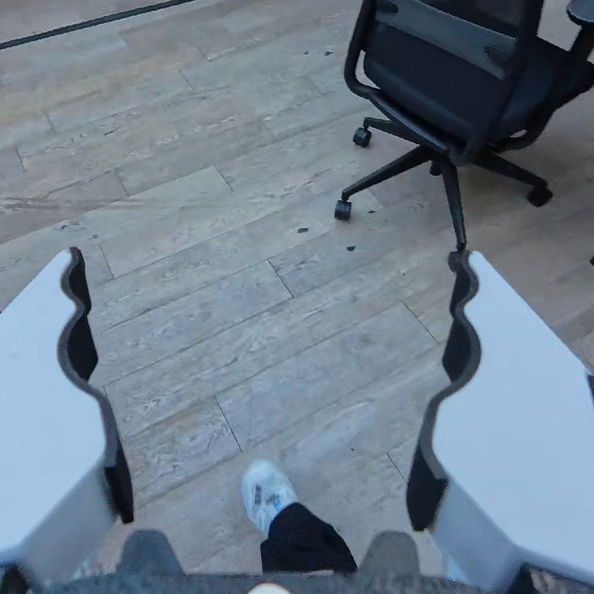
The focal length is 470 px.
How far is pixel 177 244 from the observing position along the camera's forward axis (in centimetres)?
151.0

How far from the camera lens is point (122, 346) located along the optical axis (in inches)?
51.05

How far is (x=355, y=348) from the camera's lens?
1304 mm

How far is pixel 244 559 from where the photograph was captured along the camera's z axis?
1013 mm

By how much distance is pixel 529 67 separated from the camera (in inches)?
48.19

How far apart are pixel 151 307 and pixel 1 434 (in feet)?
4.456

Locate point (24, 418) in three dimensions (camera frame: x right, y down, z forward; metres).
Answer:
(-0.045, 0.020, 0.075)

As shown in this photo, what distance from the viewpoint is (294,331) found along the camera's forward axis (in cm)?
133.4

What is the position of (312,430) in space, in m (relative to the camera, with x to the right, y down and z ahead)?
(0.034, 0.332, 1.174)

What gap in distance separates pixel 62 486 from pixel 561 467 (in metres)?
0.073

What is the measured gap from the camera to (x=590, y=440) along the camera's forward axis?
77mm

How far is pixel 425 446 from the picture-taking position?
0.076m

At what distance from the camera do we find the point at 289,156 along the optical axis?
1.758 m

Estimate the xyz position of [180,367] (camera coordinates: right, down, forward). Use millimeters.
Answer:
(-321, 191, 1265)
